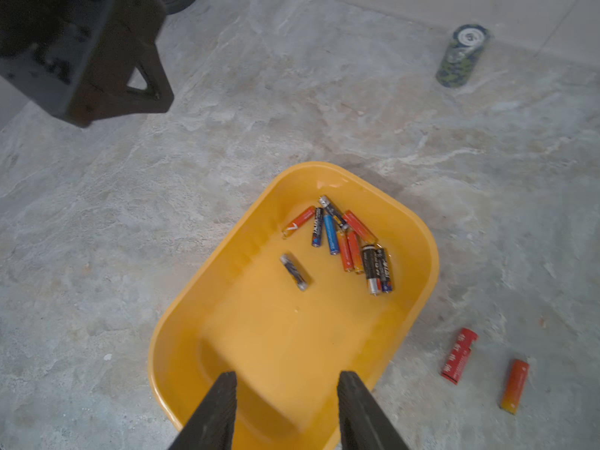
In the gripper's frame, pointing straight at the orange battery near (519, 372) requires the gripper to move down.
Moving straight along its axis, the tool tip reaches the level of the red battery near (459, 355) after 10.1 cm.
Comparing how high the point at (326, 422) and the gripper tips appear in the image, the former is lower.
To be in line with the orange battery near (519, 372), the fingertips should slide 20.6 cm right.
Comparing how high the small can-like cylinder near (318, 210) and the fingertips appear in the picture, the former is higher.
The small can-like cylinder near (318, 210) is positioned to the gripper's right.
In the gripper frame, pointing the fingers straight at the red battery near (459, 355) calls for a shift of 15.7 cm right and 10.5 cm down.
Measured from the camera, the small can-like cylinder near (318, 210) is 29.0 cm away.
